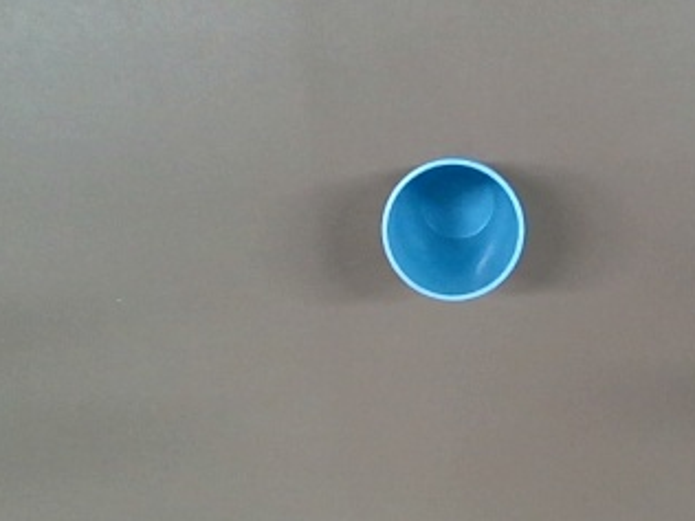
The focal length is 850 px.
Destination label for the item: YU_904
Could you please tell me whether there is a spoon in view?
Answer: No, there is no spoon in view.
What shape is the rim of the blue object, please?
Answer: The rim is circular.
Give the depth of the cup seen at x=456, y=227 relative to the camera. Measure in cm. No need to be exact. Answer in a sentence.
Answer: By my estimate, the cup seen at x=456, y=227 is 57 cm from the camera.
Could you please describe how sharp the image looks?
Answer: Slightly soft and grainy.
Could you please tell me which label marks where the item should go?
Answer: The item should go to the place labelled YU_904.
